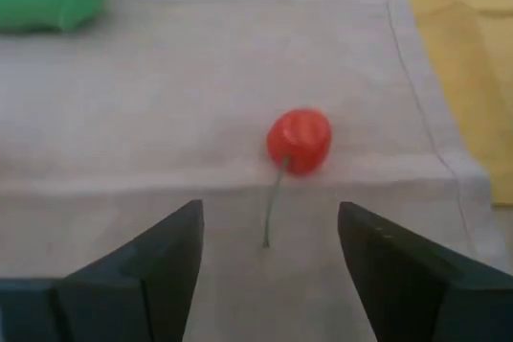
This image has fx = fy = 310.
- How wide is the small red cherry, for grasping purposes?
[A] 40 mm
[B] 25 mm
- B
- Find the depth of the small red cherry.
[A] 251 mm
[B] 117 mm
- B
